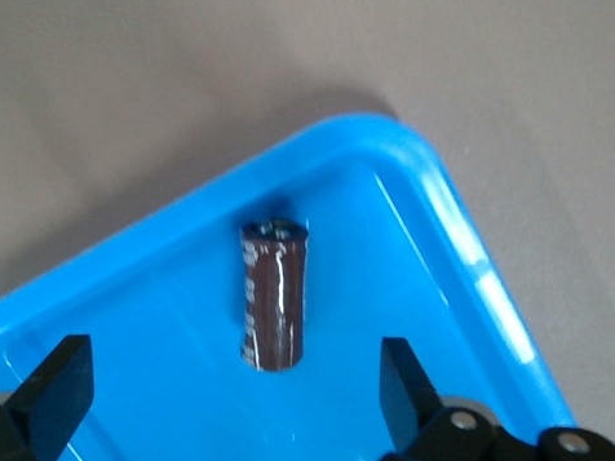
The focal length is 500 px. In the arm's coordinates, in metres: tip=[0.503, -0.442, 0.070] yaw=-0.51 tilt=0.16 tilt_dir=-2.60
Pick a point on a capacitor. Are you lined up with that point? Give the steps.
Capacitor: at (275, 293)
Where the gripper would land: (252, 295)
Offset right in the picture ≈ 0.009 m
Offset up in the picture ≈ 0.002 m
Picture right, in the arm's axes = (cos(yaw), sin(yaw)) = (cos(-0.51), sin(-0.51)) = (0.873, -0.488)
Picture up, in the arm's axes = (-sin(yaw), cos(yaw)) = (0.488, 0.873)
Move = offset right * picture right + offset up * picture up = 0.009 * (0.873, -0.488) + 0.002 * (0.488, 0.873) = (0.009, -0.003) m
Goal = tip + move = (0.503, -0.442) + (0.009, -0.003) = (0.512, -0.445) m
Distance to move = sqrt(0.009^2 + (-0.003)^2) = 0.009 m
Lined up (within 0.02 m)? 0.009 < 0.02, so yes
